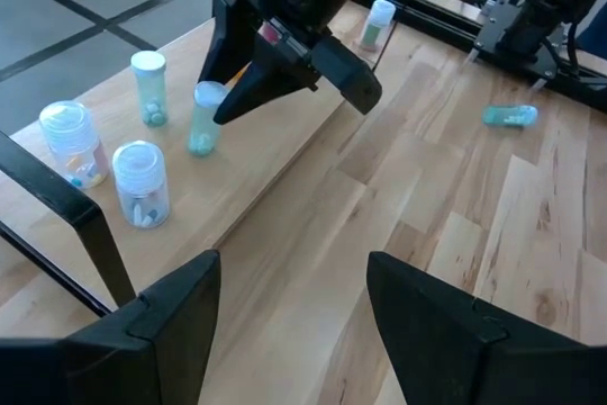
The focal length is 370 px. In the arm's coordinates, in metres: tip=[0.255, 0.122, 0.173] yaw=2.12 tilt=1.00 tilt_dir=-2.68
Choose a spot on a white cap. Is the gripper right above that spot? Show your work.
White cap: pixel (146, 61)
Spot straight below the gripper: (246, 389)
Error right in the picture ~ -0.096 m
Error up in the picture ~ 0.210 m
Picture right, in the arm's axes = (cos(yaw), sin(yaw)) = (cos(2.12), sin(2.12)) = (-0.522, 0.853)
Picture up, in the arm's axes = (-sin(yaw), cos(yaw)) = (-0.853, -0.522)
Move = error right * picture right + error up * picture up = -0.096 * (-0.522, 0.853) + 0.210 * (-0.853, -0.522) = (-0.129, -0.192) m
New position = tip + move = (0.255, 0.122) + (-0.129, -0.192) = (0.126, -0.070) m
Distance to move = sqrt((-0.129)**2 + (-0.192)**2) = 0.231 m
Lined up (within 0.02 m)? 0.231 >= 0.02, so no
